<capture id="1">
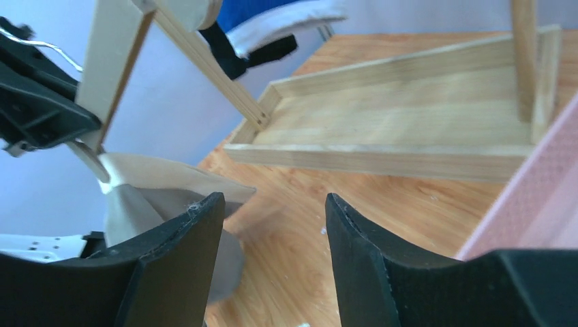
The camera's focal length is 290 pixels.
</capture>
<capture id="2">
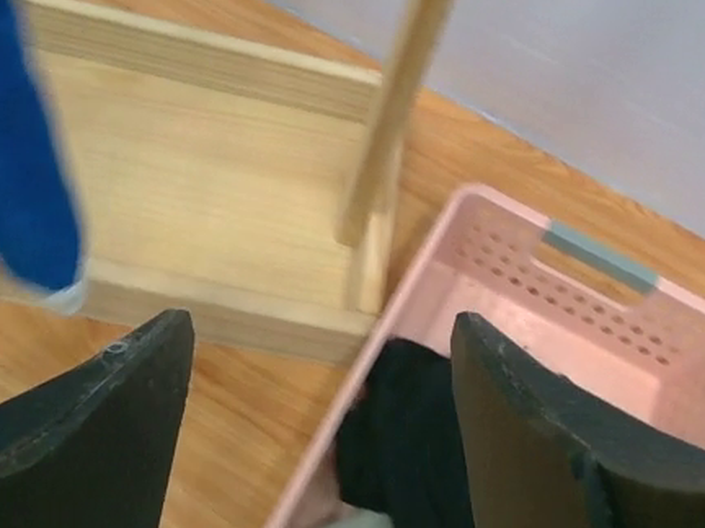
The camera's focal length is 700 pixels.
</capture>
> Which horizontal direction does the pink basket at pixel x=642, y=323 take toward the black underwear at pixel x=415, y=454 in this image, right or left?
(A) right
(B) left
(B) left
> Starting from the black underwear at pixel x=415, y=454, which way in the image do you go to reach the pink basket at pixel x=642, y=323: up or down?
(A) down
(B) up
(B) up
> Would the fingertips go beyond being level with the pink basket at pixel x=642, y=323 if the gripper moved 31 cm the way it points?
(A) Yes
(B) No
(A) Yes
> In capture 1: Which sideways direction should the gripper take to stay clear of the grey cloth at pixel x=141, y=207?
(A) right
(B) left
(A) right
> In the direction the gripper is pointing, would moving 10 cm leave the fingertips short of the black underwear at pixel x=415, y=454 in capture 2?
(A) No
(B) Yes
(A) No
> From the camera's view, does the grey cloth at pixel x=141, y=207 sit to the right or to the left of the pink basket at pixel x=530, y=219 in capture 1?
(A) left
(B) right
(A) left
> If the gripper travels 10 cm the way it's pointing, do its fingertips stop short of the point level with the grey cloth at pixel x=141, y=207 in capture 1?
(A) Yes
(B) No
(B) No
